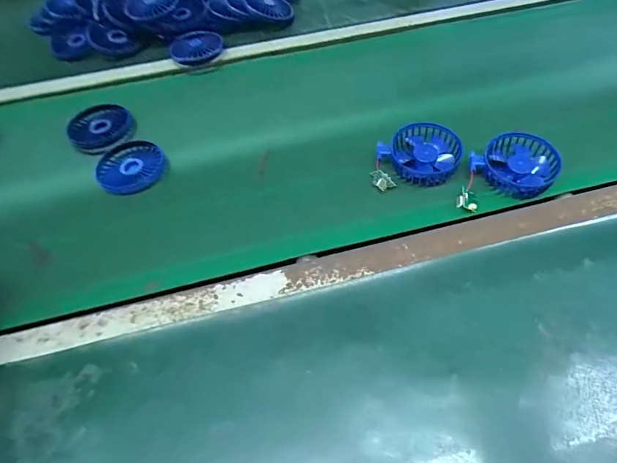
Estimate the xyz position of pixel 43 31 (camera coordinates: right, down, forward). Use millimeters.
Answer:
(-440, -335, 736)

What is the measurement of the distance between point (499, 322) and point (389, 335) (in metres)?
0.11

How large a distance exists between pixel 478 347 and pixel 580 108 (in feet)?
1.54

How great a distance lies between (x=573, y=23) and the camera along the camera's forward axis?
25.82 inches

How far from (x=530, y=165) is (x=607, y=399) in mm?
273

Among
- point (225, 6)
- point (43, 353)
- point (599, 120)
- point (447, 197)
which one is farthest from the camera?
point (225, 6)

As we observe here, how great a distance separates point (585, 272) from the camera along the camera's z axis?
1.369 feet

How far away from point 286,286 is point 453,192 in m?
0.23

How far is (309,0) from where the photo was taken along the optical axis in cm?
75.9

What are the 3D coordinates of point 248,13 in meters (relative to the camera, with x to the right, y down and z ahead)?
(-0.098, -0.365, 0.701)

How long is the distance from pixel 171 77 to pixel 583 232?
24.29 inches

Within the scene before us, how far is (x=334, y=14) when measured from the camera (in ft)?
2.38

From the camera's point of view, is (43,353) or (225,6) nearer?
(43,353)

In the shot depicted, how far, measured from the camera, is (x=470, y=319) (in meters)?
0.40

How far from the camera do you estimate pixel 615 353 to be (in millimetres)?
367

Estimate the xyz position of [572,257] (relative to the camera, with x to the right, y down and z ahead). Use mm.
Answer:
(293, 29, 428)

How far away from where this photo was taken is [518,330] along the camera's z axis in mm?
389

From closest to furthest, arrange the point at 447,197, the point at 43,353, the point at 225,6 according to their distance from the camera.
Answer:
the point at 43,353, the point at 447,197, the point at 225,6

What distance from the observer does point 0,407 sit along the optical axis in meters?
0.40

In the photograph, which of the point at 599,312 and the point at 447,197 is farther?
the point at 447,197

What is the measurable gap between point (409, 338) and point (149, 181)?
379 millimetres

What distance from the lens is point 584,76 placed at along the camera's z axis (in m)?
0.65
